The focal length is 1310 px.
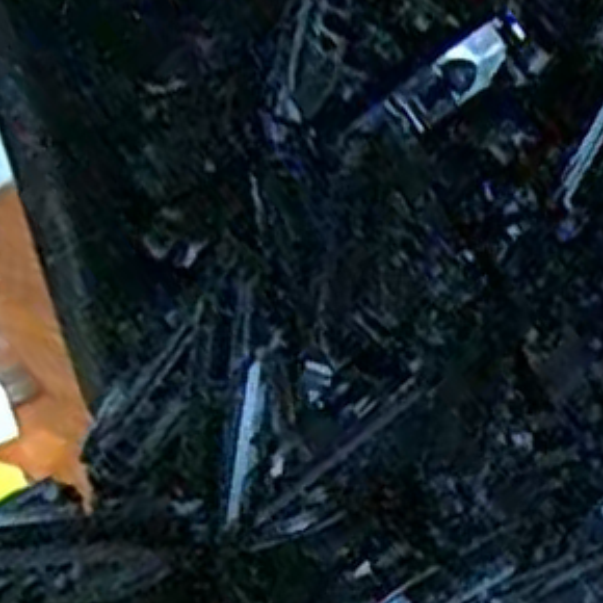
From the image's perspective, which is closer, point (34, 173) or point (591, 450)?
point (591, 450)

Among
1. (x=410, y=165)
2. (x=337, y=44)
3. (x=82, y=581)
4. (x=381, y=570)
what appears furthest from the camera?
(x=337, y=44)

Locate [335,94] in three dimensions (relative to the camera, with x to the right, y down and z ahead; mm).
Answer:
(12, -67, 439)

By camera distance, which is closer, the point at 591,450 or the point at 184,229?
the point at 591,450

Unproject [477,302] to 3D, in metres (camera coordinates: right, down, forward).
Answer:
(0.050, 0.000, 0.368)

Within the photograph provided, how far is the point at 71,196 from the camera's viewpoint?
40.8 centimetres

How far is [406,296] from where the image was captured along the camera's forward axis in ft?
1.213

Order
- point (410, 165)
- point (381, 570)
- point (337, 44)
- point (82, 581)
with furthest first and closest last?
point (337, 44), point (410, 165), point (82, 581), point (381, 570)

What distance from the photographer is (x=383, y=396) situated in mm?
353

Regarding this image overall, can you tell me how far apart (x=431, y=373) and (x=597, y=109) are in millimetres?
92

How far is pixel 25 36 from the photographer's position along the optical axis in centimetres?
39.3

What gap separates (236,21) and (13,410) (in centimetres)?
15.2

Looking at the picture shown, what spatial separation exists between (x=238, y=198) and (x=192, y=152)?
20mm

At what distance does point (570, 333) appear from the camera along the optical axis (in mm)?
342

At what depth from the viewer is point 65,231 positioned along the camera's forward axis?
0.410m

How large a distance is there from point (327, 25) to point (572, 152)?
0.107 m

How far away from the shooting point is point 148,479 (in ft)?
1.265

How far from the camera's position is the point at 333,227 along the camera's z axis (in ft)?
1.308

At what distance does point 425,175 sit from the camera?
39.9 cm

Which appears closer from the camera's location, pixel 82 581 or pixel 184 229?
pixel 82 581

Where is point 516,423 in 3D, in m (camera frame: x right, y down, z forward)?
(0.056, 0.032, 0.337)

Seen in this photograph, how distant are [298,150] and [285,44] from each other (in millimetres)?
35
